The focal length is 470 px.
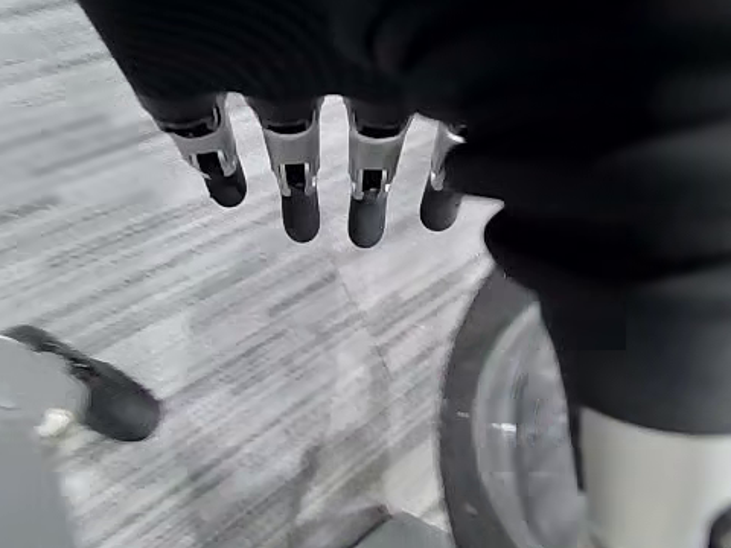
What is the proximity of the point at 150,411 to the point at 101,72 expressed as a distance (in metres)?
0.355

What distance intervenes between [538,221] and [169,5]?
2.35 inches

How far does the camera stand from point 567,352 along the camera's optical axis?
0.068 meters

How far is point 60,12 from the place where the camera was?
485 millimetres

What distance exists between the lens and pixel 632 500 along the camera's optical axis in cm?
7.0

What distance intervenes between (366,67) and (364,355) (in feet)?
1.824

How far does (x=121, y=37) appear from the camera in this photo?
0.078 meters

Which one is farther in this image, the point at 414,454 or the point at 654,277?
the point at 414,454

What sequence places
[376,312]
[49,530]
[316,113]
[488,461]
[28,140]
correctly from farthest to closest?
[376,312] → [28,140] → [488,461] → [49,530] → [316,113]

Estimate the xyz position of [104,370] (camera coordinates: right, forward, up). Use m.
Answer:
(-0.256, 0.454, -0.095)

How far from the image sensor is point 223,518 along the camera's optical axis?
1.662ft

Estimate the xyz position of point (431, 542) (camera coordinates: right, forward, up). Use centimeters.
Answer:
(7.5, 52.1, -30.1)

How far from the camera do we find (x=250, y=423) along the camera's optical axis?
53.3 cm

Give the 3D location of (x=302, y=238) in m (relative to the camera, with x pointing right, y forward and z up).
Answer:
(-0.026, 0.198, 0.015)

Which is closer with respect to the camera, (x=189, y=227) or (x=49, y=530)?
(x=49, y=530)

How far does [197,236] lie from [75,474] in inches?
10.66

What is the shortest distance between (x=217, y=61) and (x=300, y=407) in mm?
524

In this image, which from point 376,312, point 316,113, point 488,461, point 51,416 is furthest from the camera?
point 376,312

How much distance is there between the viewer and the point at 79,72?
0.488 meters

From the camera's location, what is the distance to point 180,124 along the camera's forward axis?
0.122 meters

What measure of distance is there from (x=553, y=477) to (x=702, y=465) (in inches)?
13.44

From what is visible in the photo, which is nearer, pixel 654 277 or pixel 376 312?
pixel 654 277

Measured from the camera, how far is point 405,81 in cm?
6.6
